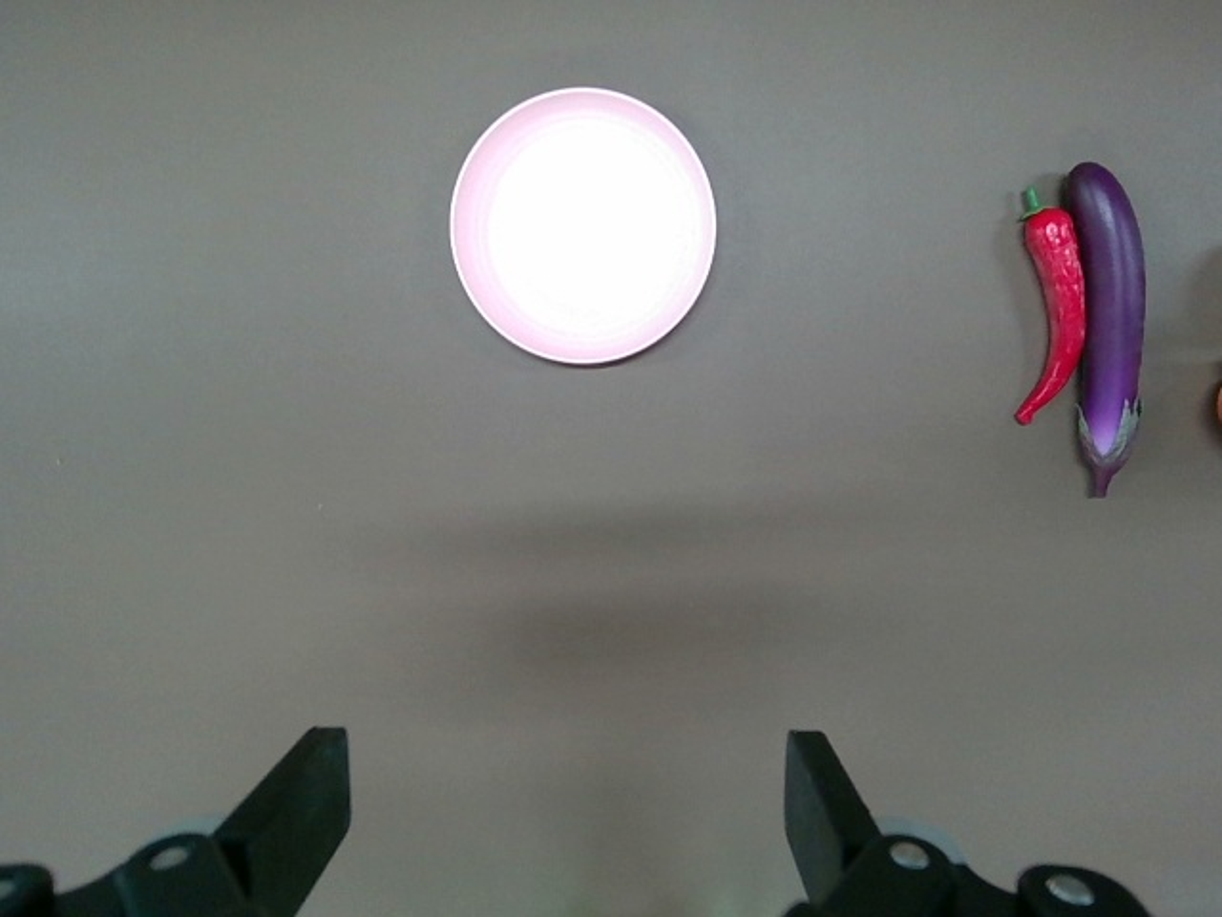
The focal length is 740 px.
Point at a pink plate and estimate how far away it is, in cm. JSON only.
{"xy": [583, 218], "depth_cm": 55.7}
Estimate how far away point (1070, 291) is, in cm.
53.9
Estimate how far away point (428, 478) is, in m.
0.596
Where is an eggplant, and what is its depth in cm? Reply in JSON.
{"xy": [1096, 201], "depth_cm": 51.9}
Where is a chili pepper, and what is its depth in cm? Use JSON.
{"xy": [1051, 237], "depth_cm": 53.4}
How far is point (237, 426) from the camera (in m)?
0.594
